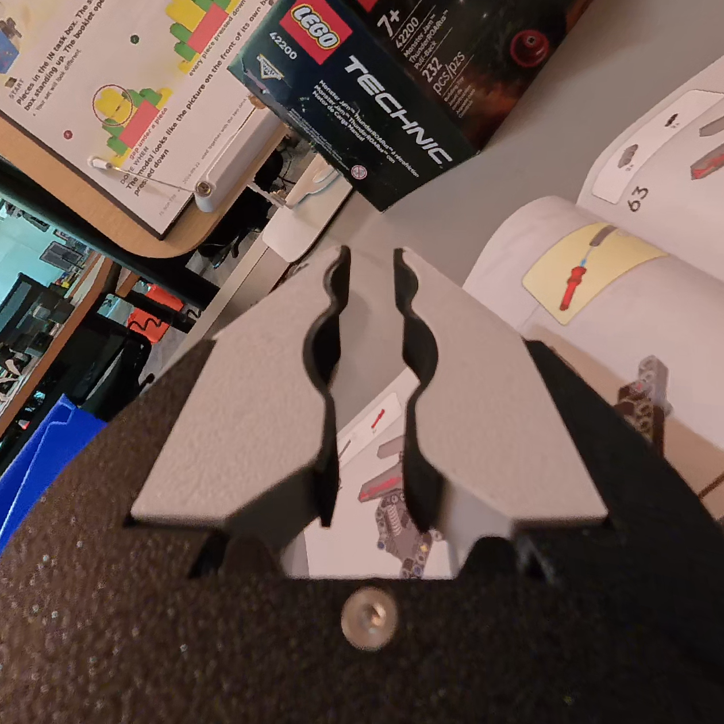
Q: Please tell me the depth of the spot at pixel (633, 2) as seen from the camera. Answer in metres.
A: 0.225 m
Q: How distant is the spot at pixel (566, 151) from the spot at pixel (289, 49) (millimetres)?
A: 162 mm
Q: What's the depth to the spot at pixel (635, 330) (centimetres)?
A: 13.3 cm
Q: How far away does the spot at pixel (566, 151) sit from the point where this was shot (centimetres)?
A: 21.5 cm
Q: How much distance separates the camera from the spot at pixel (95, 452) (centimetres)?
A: 7.6 cm
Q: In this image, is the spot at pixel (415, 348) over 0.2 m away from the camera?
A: No
